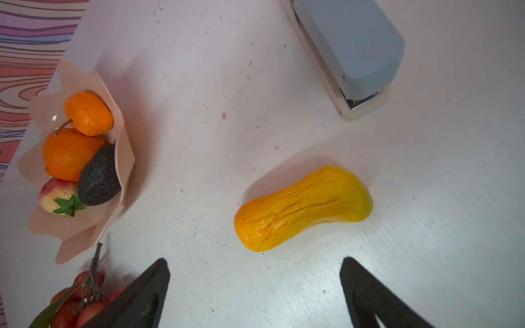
Tell me which is farther from the gripper's fingertips, the grey-blue stapler or the pale peach fruit bowl at (125, 158).

pale peach fruit bowl

So in this frame, is the gripper off to the left or the right of the long yellow fruit at (303, 207)?

left

Moving the pale peach fruit bowl at (125, 158) so it sits at the long yellow fruit at (303, 207): farther from the camera, or closer to the camera?

closer

Which is it in the photo: is the long yellow fruit at (303, 207) up or down from the grey-blue stapler?

down

